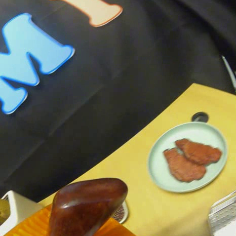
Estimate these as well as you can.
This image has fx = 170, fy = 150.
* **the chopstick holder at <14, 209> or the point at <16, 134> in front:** the chopstick holder at <14, 209>
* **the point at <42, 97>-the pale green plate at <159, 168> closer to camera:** the pale green plate at <159, 168>
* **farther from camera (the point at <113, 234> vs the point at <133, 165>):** the point at <133, 165>
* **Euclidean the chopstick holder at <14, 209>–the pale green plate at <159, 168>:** 394 millimeters
